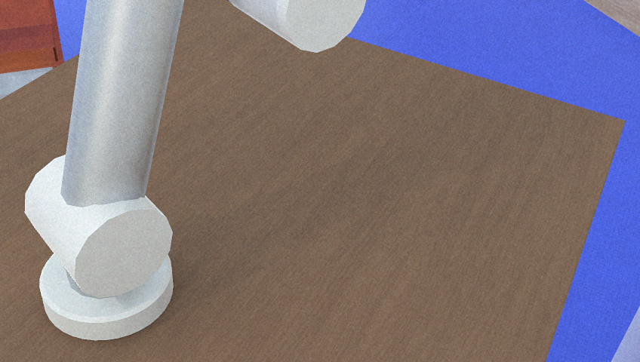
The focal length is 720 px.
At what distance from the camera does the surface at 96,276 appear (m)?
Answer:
The depth of the surface at 96,276 is 0.679 meters.
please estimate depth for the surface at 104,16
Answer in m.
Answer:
The z-distance from the camera to the surface at 104,16 is 0.587 meters.
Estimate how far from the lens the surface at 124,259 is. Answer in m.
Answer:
From the lens, the surface at 124,259 is about 0.691 meters away.
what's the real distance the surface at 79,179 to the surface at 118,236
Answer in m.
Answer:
The distance of the surface at 79,179 from the surface at 118,236 is about 0.063 meters.
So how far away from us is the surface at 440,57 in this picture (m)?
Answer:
The surface at 440,57 is at a depth of 2.675 meters.
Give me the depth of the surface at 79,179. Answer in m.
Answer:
The surface at 79,179 sits 0.657 meters from the camera.
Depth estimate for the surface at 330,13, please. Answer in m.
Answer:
The z-distance from the camera to the surface at 330,13 is 0.689 meters.
